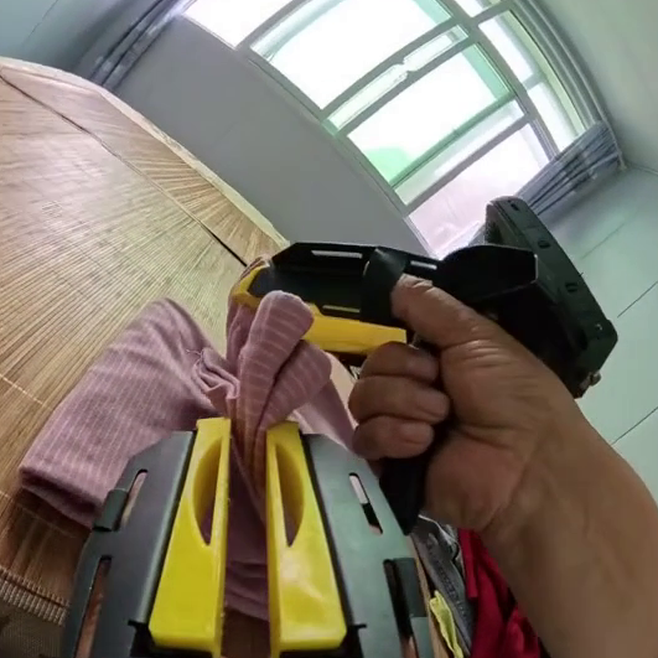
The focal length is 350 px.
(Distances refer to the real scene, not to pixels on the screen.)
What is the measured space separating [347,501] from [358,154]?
266.0 cm

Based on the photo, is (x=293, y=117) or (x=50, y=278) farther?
(x=293, y=117)

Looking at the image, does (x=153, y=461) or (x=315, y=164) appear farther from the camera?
(x=315, y=164)

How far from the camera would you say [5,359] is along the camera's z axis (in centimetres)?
17.4

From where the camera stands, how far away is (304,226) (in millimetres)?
2447

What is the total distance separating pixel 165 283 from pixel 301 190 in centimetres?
208.9

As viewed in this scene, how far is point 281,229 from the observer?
2.400 metres

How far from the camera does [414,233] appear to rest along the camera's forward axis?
2672 millimetres

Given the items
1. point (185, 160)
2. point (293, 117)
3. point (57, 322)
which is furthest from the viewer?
point (293, 117)

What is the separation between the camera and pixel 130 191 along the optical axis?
2.000ft

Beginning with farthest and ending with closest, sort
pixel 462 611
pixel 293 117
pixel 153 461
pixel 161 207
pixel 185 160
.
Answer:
pixel 293 117 → pixel 185 160 → pixel 161 207 → pixel 462 611 → pixel 153 461

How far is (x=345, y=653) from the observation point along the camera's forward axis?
0.161 ft

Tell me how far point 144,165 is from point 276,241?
79.9 cm

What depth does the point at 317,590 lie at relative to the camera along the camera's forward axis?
0.059 metres

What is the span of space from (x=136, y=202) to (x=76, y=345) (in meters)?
0.451

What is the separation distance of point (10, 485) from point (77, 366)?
0.123 m

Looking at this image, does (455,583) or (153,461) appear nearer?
(153,461)

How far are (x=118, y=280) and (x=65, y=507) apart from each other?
0.294 m

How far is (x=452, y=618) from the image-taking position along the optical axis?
1.568ft

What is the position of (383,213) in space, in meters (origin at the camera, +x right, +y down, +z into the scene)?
(0.408, -0.833, 2.548)

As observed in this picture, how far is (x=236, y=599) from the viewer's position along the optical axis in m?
0.193

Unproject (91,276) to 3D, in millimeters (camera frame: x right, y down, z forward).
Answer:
(-250, -72, 327)

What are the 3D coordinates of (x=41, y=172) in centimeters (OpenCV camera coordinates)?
(-39.4, -26.8, 39.1)
